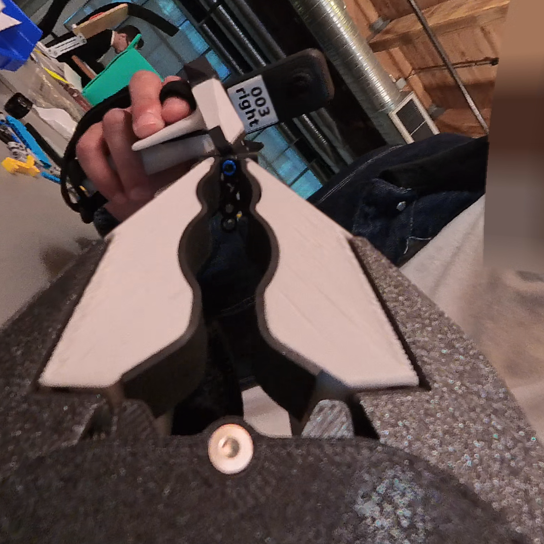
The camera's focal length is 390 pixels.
A string stretched from the point at (338, 428) to the point at (12, 451) would measure 5 cm.
Seen from the camera, the point at (205, 110) lies at a depth of 17 cm.
From where the picture was taken, the point at (399, 97) is about 376 cm away.
The range from the camera to the point at (12, 451) is 6 cm.
Along the camera's viewing axis, the point at (288, 395) is 8 cm out.
Measured from the camera, the point at (338, 428) is 6 cm away.
Weighing the point at (537, 299) against the point at (382, 368) for camera distance, the nearer is the point at (382, 368).
